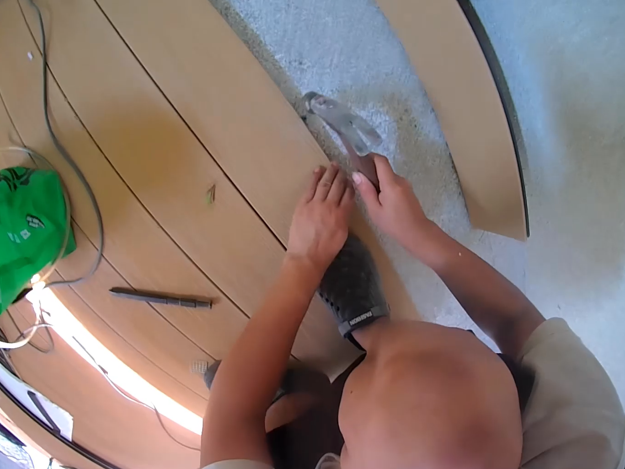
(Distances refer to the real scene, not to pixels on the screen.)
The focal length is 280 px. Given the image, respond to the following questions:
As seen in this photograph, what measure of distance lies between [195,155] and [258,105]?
127mm

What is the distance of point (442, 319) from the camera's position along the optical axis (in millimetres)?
675

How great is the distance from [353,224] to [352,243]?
34mm

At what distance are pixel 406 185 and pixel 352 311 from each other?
0.755ft

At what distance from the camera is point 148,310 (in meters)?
0.498

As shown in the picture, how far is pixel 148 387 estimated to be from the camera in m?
0.580

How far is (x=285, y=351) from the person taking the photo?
0.333 meters

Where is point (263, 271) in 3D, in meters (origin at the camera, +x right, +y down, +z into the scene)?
(-0.091, 0.068, 0.513)

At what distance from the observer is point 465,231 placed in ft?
1.906

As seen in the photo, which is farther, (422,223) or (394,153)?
(394,153)

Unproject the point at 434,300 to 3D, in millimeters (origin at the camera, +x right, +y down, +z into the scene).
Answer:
(308, 166, 651)

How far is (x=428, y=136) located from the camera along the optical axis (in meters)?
0.485

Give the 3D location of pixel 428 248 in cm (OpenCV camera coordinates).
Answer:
(16.7, 2.0, 38.1)

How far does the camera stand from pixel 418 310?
645 millimetres

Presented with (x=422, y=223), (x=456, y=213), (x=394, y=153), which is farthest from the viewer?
(x=456, y=213)

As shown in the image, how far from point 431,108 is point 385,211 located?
0.829 ft

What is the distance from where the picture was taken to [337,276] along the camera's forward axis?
19.47 inches

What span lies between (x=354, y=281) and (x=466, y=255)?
197mm

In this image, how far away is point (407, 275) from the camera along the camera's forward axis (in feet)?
1.973

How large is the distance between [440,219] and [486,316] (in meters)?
0.260

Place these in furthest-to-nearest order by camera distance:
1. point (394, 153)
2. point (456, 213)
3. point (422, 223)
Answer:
point (456, 213) → point (394, 153) → point (422, 223)

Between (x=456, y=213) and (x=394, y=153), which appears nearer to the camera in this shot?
(x=394, y=153)
